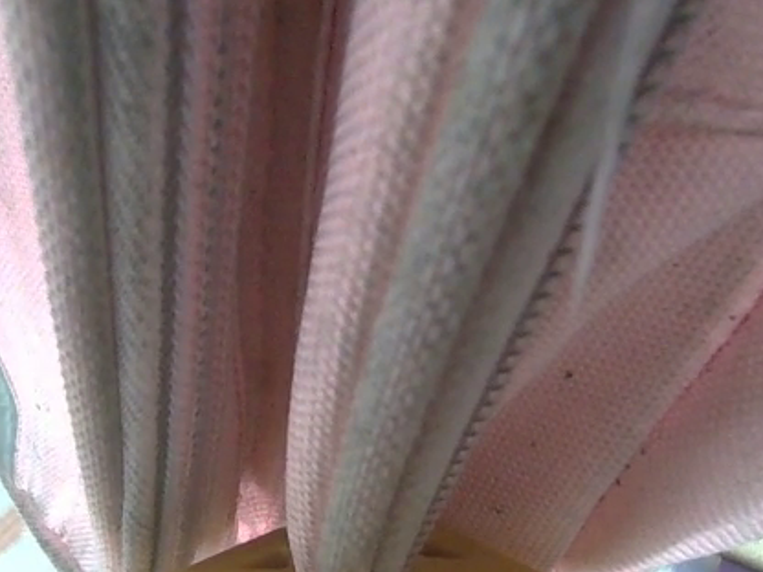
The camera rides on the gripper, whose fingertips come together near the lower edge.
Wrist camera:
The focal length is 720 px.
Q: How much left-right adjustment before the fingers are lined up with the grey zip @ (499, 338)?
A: Should be 0.012 metres to the right.
